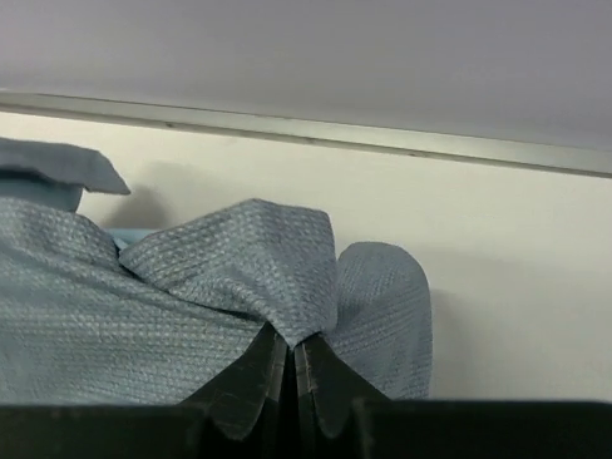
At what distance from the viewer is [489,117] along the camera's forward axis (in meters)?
0.408

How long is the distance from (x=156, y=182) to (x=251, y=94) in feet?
0.450

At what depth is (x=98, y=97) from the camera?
621 millimetres

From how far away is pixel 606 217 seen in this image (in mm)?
361

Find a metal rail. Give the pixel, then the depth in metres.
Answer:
(394, 139), 0.458 metres

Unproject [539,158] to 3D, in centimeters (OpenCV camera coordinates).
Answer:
(18.6, -5.6, 40.1)

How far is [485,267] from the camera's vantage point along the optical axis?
1.218 feet

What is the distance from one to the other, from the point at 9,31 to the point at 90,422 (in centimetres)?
65.3

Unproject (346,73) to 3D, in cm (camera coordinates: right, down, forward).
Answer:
(3.4, -12.9, 41.9)

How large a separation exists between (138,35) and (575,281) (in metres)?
0.430

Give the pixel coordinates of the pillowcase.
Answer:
[271,272]

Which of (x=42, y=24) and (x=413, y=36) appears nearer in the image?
(x=413, y=36)

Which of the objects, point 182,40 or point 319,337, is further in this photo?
point 182,40

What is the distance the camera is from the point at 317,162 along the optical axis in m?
0.470

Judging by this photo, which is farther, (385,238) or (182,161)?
(182,161)

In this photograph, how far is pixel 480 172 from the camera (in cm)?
41.1

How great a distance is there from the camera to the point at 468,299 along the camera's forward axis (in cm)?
36.4

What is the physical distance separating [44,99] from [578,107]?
2.095ft

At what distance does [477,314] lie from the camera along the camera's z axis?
35.7cm
